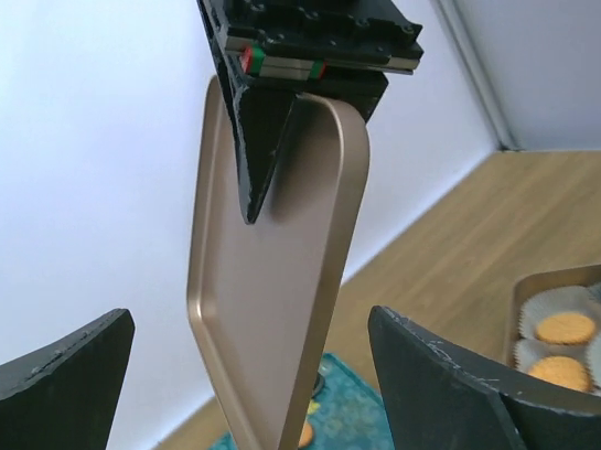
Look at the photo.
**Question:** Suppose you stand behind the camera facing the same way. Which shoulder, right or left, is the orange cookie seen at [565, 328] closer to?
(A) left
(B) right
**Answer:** B

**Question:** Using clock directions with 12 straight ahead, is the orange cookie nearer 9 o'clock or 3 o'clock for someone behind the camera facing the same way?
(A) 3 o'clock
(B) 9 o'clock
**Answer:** A

